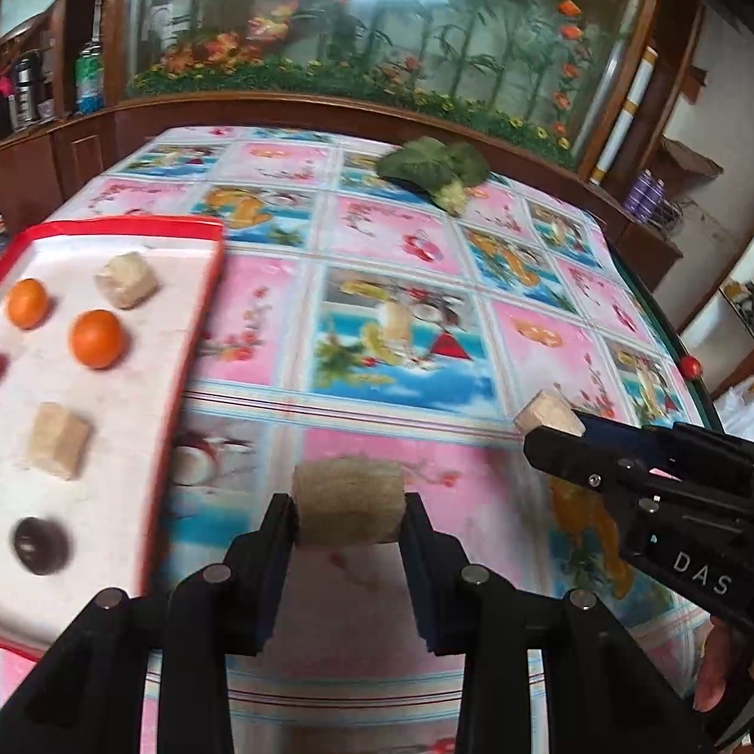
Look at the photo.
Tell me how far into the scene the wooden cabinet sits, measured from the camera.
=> around 90.1 cm
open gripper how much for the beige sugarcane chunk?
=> around 3.2 cm
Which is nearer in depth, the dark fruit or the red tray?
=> the dark fruit
